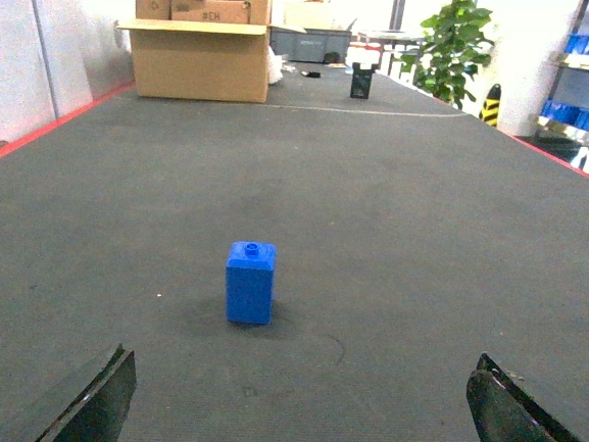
the blue crate at (252, 260) breadth: 0.05 metres
measured depth of the blue crate at (252, 260): 0.39 metres
